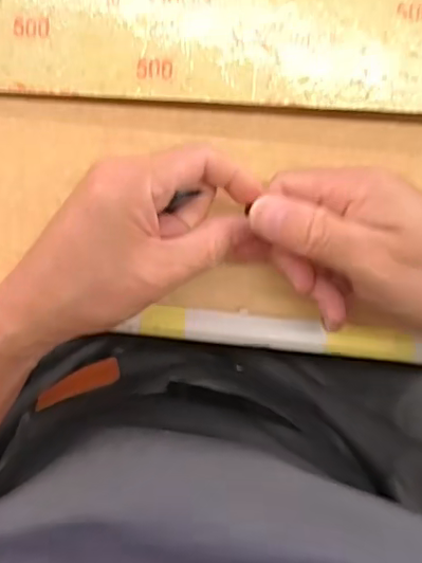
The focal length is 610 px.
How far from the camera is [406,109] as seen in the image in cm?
31.8

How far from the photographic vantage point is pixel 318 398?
485 mm

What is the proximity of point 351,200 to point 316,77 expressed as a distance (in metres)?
0.074

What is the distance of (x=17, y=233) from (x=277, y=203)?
0.144 m

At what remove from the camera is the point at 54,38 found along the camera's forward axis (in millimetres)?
294

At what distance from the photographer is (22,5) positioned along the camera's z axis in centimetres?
28.8

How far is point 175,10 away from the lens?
296 millimetres

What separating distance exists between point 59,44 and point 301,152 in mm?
143

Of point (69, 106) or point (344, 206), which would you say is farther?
point (69, 106)

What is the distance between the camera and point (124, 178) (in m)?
0.259

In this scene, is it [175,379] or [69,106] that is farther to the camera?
[175,379]

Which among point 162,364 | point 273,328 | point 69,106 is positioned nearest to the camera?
point 69,106

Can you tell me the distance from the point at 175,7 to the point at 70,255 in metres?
0.141

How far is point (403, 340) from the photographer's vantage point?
35.4 cm

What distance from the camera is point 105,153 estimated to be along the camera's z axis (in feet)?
1.062

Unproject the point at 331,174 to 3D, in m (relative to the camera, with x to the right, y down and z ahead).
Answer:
(0.056, -0.051, 0.289)

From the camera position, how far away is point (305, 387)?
48.6cm

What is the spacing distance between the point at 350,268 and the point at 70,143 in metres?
0.158

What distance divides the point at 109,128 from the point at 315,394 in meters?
0.267

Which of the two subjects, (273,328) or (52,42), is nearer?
(52,42)

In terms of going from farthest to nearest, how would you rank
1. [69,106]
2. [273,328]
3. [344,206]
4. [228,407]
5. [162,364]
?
[162,364] → [228,407] → [273,328] → [69,106] → [344,206]

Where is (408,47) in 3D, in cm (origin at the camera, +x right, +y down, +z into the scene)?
(10.1, -12.1, 31.2)

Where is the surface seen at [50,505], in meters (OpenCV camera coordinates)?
(-0.077, 0.104, 0.302)
